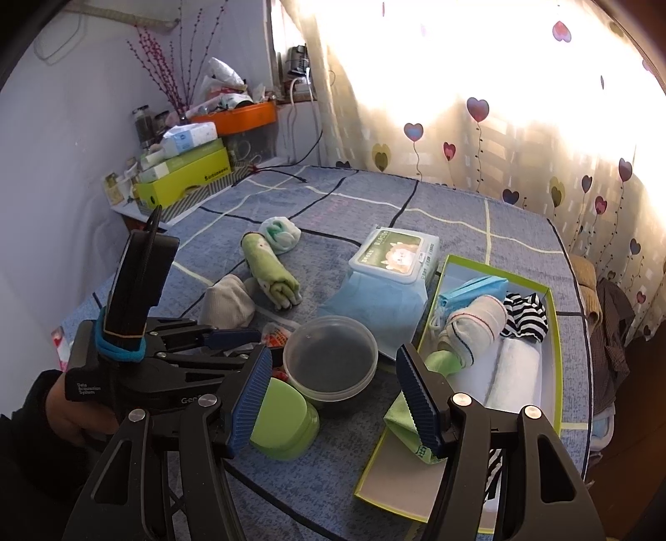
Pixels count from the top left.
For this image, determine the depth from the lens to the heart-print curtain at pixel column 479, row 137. 485 millimetres
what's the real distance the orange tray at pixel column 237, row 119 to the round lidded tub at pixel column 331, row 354 736 millimetres
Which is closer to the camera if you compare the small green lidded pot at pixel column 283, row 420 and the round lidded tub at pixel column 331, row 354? the small green lidded pot
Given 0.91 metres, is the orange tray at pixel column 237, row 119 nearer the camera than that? yes
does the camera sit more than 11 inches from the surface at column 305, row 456 no
